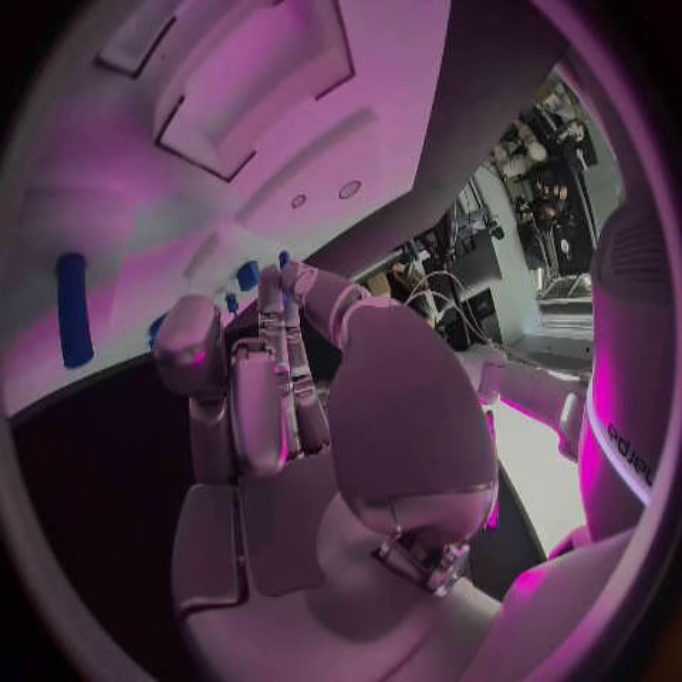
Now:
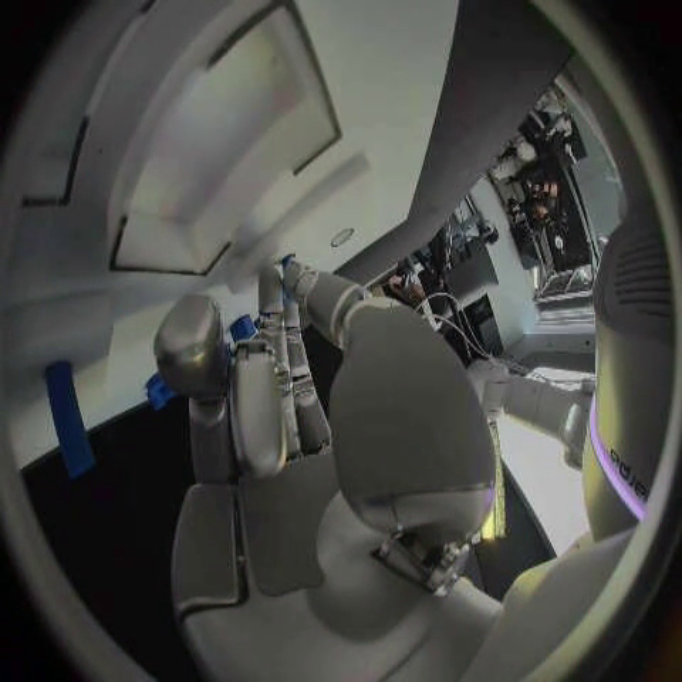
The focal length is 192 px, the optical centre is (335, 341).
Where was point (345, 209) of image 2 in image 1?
[354, 160]
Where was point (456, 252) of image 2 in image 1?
[462, 243]
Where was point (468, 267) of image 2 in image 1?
[472, 259]
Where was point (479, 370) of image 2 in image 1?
[478, 352]
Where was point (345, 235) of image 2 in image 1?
[353, 187]
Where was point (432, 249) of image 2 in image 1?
[437, 235]
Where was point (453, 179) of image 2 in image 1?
[458, 155]
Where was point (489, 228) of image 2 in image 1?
[496, 222]
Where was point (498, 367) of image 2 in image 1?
[496, 352]
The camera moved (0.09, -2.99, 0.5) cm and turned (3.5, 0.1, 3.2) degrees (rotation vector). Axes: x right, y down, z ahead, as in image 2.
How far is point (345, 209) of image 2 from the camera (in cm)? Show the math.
In image 1: (354, 160)
Lens distortion: too large to triangulate
Depth by eye ≈ 12.6 cm
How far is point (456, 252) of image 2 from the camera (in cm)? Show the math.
In image 1: (462, 243)
Lens distortion: too large to triangulate
Depth by eye ≈ 136.2 cm
